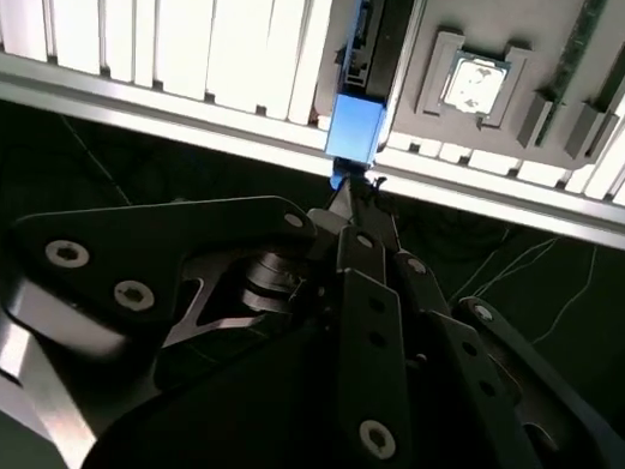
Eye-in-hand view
Say how far the disk @ (354, 127) is from the processor chip @ (474, 84). Use inches. Answer in a sentence.
The distance is about 6.3 in.
How much distance separates the camera from point (160, 121)? Use inches. Tell me briefly.
Somewhere near 14.4 in.
Depth-wise, which is further back, the processor chip @ (474, 84) or the disk @ (354, 127)? Tell me briefly.
the processor chip
I wonder if the grey fixture plate @ (539, 20) is further away from the camera than point (571, 416).
yes
How far does point (151, 282) lie from the point of view of this shot? Use inches. Answer in a sentence.
That's 3.1 in.
